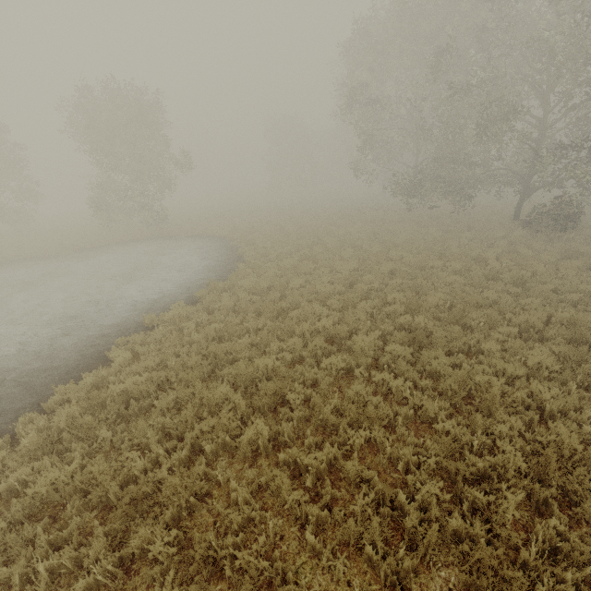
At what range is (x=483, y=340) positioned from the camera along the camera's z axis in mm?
7668

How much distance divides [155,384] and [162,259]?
45.7 feet

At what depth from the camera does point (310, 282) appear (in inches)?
498

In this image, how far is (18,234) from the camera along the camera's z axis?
88.0 feet

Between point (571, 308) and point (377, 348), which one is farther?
point (571, 308)

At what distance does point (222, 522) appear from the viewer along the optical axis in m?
4.42

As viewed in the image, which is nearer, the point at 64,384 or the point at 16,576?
the point at 16,576

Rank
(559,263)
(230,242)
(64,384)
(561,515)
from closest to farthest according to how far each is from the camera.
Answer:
(561,515) → (64,384) → (559,263) → (230,242)

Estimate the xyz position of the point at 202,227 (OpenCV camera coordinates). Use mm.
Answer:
(-8038, -5879, 25594)

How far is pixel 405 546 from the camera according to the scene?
4039 millimetres

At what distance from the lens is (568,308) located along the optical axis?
30.3 feet

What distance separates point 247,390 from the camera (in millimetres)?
7059

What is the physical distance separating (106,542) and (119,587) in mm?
583

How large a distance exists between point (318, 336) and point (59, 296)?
1297cm

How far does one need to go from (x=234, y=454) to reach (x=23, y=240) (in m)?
28.4

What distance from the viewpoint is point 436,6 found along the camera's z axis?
18297 millimetres

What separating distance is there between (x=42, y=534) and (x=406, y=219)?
24799 mm

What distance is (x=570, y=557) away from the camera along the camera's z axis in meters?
3.78

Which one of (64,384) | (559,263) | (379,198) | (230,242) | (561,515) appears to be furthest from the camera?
(379,198)

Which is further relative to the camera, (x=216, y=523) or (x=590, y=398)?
(x=590, y=398)

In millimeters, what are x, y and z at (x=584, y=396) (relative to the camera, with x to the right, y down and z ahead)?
(5985, 2091, 6109)

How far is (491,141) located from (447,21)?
829cm

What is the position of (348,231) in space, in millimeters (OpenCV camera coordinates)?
(3779, -4568, 21031)
